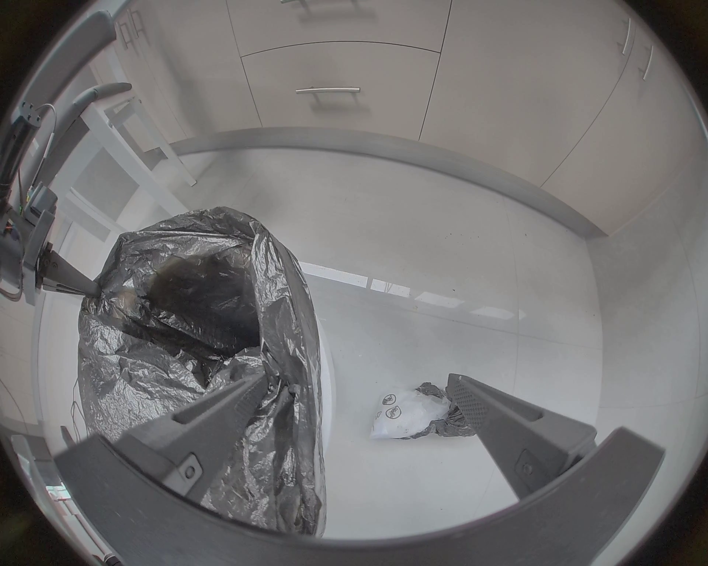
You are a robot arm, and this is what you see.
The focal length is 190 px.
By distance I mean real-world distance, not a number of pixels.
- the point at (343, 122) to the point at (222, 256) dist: 49 centimetres
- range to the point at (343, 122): 40 centimetres
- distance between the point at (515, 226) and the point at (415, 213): 33 centimetres
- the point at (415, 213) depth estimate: 45 centimetres
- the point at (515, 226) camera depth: 45 centimetres
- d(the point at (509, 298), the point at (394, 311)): 29 centimetres
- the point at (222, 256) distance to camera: 12 centimetres
